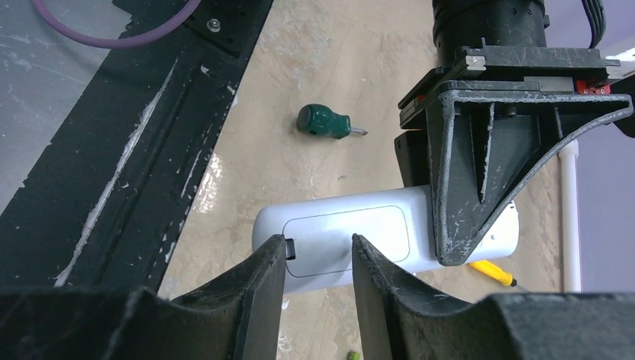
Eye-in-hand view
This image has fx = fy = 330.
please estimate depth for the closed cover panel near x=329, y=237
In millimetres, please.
152 millimetres.
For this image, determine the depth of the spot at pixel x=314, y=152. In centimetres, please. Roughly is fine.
36 centimetres.
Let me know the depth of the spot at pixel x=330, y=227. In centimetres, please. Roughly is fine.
15 centimetres.
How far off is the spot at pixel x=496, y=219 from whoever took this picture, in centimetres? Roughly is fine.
16 centimetres.
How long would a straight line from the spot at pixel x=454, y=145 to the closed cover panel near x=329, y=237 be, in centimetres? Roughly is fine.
8 centimetres.
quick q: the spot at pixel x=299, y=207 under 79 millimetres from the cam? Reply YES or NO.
NO.
